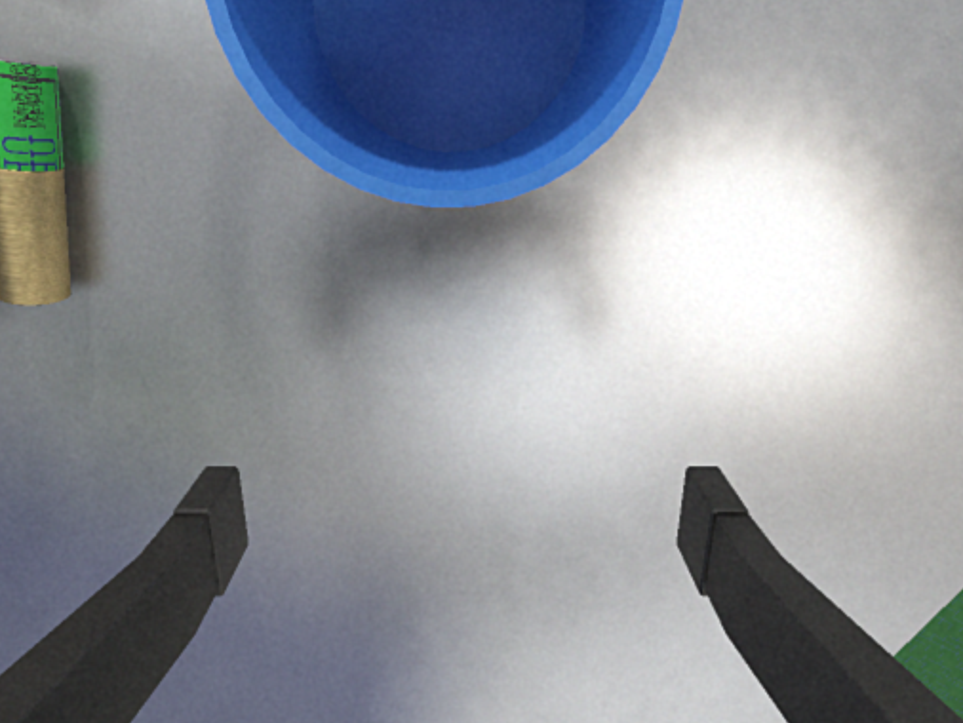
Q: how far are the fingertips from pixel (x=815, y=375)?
136 mm away.
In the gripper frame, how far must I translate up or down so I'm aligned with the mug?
Around 113 mm up, I think.
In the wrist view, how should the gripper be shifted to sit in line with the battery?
Adjust 116 mm left and 72 mm up.
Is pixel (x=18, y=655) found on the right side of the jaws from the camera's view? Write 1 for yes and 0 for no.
0
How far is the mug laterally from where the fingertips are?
Close to 5 mm left.
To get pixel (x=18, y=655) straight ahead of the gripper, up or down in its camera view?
Needs to go down.
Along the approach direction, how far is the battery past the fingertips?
I'd say 44 mm.
